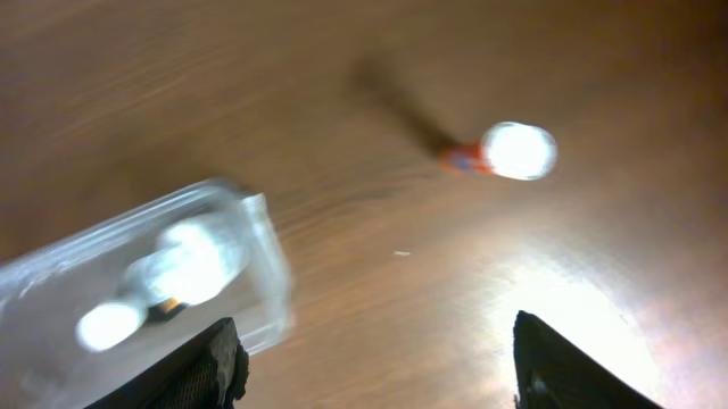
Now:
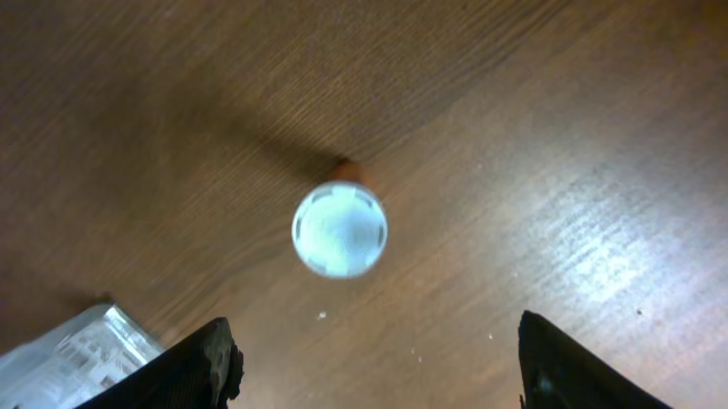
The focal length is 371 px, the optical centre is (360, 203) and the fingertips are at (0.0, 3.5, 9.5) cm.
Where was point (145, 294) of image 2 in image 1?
[276, 196]
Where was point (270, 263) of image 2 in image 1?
[380, 201]
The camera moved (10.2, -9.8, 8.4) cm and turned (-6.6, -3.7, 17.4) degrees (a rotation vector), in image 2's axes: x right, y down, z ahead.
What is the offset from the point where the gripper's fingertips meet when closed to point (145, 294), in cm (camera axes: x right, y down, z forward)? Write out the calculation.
Match in image 1: (276, 196)
Lens distortion: small
Corrected for the turn = (276, 196) rotated by (6.6, 3.7, -17.4) degrees = (295, 176)
Disparity in x = 295 − 145 = 150 px
Pixels from centre = 295 − 360 = -65 px
Depth = (focal length × move right − pixels from centre × move ahead) ÷ disparity = (371 × 10.2 − (-65) × 8.4) ÷ 150 = (3784.2 − (-546)) ÷ 150 = 4330.2 ÷ 150 = 28.9 cm
Right of the camera ≈ -17.0 cm
Down from the camera ≈ 7.2 cm
From the fingertips = (right, down, depth) − fingertips = (-17.0, 7.2, 28.9) − (0.0, 3.5, 9.5) = (-17.0, 3.7, 19.4) cm
Between the fingers? no
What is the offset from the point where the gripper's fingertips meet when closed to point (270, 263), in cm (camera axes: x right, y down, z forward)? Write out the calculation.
Match in image 1: (380, 201)
Lens distortion: small
Corrected for the turn = (380, 201) rotated by (6.6, 3.7, -17.4) degrees = (396, 149)
Disparity in x = 396 − 270 = 126 px
Pixels from centre = 396 − 360 = 36 px
Depth = (focal length × move right − pixels from centre × move ahead) ÷ disparity = (371 × 10.2 − 36 × 8.4) ÷ 126 = (3784.2 − 302.4) ÷ 126 = 3481.8 ÷ 126 = 27.6 cm
Right of the camera = (x − centre x) × depth ÷ focal length = (270 − 360) × 27.6 ÷ 371 = -6.7 cm
Down from the camera = (y − centre y) × depth ÷ focal length = (263 − 203) × 27.6 ÷ 371 = 4.5 cm
From the fingertips = (right, down, depth) − fingertips = (-6.7, 4.5, 27.6) − (0.0, 3.5, 9.5) = (-6.7, 1.0, 18.1) cm
Between the fingers? no
